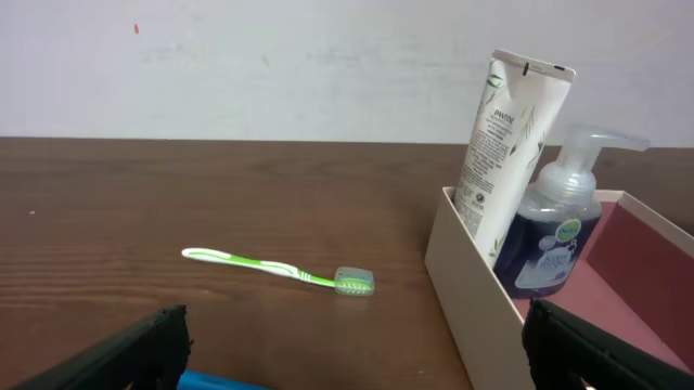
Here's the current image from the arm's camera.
Q1. Tell me which way, left or right, the TCP should go for the bottle located at 560,210.
A1. Right.

Q2. Tell me which way, left or right, the TCP should go for the white tube located at 528,82.
A2. Right.

Q3. How far ahead along the tool axis is the white tube located at 528,82 from the TCP? Report lengths in inches.
A3. 6.9 inches.

Q4. Straight-line distance, gripper fingertips to the green-and-white toothbrush located at 352,283? Report lengths in inches.
A4. 9.0 inches.

Q5. If I want the jaws centered on the white tube located at 528,82 vertically in the wrist view, how far up or down do I go? Report lengths in inches.
A5. 1.5 inches up.

